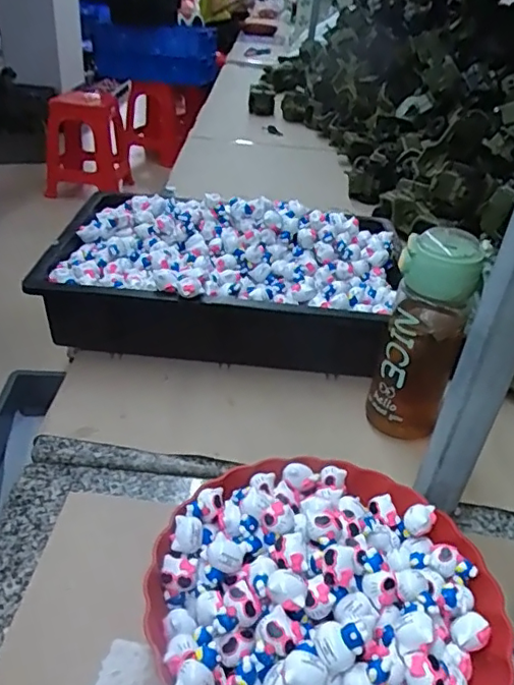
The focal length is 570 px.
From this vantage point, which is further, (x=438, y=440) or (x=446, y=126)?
(x=446, y=126)

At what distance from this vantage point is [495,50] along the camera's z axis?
138.6 cm

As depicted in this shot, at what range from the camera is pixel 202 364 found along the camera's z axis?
2.265 ft

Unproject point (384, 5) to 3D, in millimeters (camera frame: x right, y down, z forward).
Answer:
(443, -1174, 1999)

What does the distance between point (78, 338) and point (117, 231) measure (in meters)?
0.200

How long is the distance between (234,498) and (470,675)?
20.5cm

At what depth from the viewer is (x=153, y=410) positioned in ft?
2.119

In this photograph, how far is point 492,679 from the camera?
370 mm

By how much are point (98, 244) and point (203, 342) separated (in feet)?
0.722

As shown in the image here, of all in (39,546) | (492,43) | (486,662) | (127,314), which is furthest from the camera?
(492,43)

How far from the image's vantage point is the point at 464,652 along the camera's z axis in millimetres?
386

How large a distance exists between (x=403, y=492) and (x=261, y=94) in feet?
6.424

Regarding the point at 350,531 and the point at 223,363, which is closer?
the point at 350,531

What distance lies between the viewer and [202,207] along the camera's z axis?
801 mm

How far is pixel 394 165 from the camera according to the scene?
1.286 metres

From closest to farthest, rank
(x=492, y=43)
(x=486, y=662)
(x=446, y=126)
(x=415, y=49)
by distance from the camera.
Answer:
(x=486, y=662)
(x=446, y=126)
(x=492, y=43)
(x=415, y=49)

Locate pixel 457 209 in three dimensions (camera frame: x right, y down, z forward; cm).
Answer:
(34.8, -23.1, 99.4)

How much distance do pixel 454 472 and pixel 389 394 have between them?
130 mm

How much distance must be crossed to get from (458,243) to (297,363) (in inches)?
9.78

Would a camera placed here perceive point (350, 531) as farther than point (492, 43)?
No

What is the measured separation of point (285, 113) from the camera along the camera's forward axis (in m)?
2.062

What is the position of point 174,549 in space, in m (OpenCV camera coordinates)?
(-0.061, 0.153, 0.420)

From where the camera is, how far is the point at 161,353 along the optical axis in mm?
687
